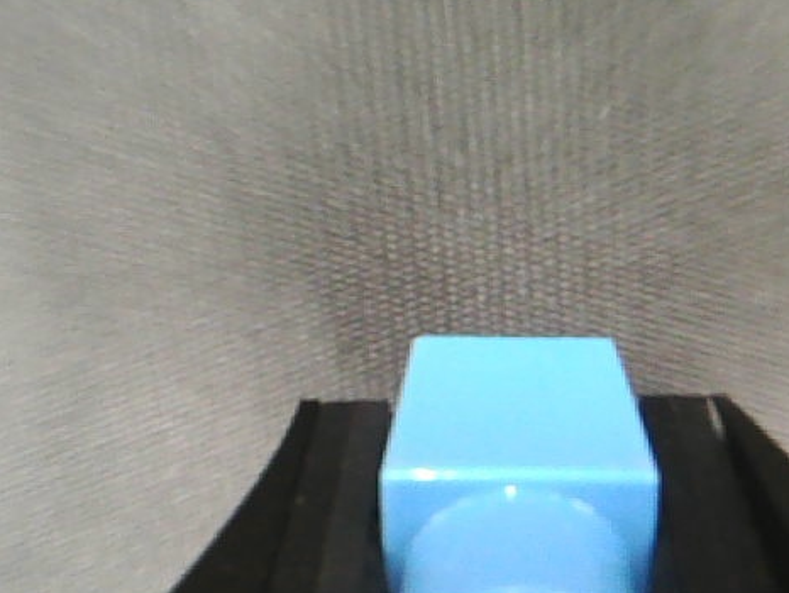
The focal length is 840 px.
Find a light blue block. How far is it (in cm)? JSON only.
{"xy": [520, 475], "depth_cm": 8.4}
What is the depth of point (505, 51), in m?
0.137
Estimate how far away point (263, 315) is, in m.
0.150
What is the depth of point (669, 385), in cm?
14.9
